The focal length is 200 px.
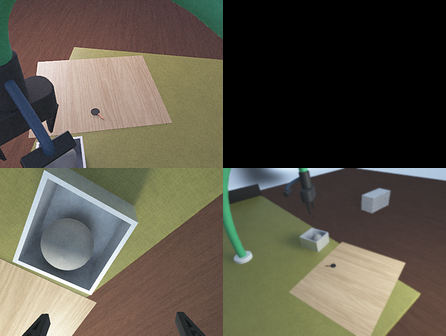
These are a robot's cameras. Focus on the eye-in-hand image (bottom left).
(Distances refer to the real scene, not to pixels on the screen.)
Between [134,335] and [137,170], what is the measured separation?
4.625 feet

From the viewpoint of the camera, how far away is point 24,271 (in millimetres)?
340

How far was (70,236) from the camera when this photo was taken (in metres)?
0.24

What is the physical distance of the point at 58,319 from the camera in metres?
0.40

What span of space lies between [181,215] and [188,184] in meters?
0.04

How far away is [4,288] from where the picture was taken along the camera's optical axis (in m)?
0.36

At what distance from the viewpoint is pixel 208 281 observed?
1195 mm

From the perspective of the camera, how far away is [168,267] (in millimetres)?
1155

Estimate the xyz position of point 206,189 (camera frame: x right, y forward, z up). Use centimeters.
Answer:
(13.0, 26.6, 8.5)

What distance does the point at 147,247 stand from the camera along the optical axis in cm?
31.1

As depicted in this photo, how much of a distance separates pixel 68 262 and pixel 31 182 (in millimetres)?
123

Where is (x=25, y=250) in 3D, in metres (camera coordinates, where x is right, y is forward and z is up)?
(-0.116, 0.268, 0.001)

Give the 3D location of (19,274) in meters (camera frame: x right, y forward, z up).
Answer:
(-0.159, 0.344, -0.039)

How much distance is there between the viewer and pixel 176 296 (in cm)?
126.0

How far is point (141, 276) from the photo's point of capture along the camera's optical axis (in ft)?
3.91
